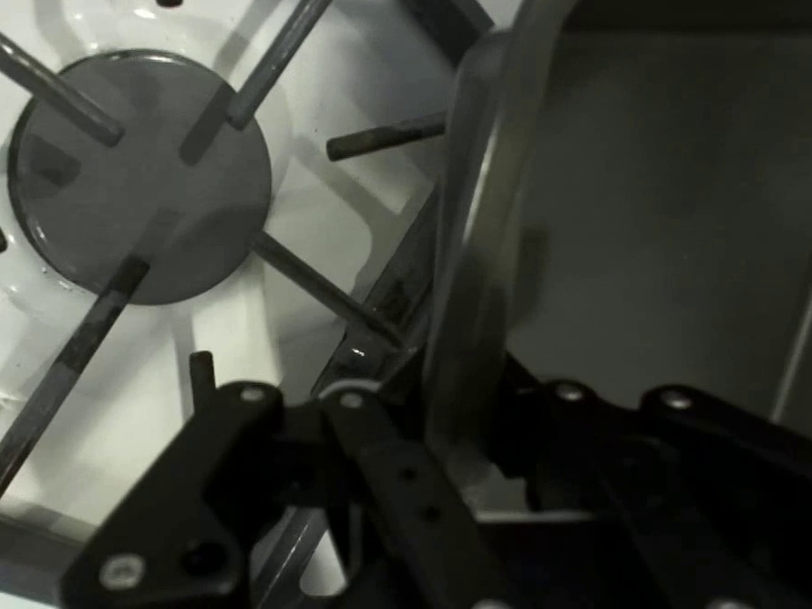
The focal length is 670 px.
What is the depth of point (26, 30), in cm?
21.1
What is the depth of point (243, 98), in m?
0.199
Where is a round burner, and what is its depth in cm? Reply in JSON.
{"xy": [141, 180], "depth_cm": 21.0}
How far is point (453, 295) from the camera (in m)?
0.122
